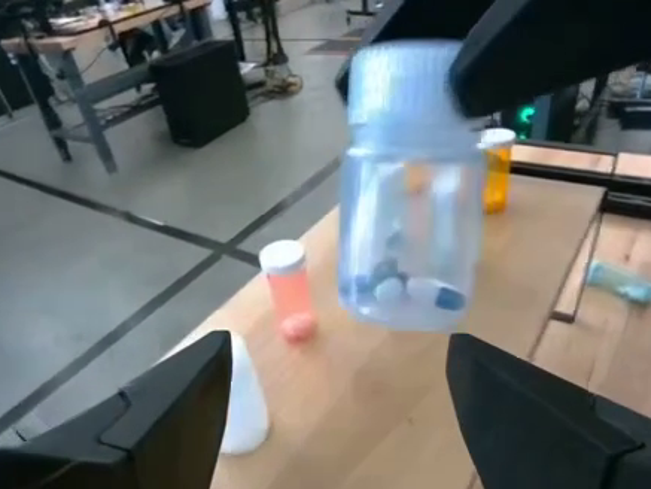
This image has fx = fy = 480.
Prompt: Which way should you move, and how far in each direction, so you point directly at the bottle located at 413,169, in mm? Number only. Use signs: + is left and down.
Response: -15, -40

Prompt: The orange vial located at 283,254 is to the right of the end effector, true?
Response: no

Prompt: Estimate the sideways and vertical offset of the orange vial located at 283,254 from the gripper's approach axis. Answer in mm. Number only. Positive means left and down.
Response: 23, 30

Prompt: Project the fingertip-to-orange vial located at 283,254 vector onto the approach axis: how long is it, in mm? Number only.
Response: 168

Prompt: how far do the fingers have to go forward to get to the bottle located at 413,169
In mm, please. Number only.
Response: 17

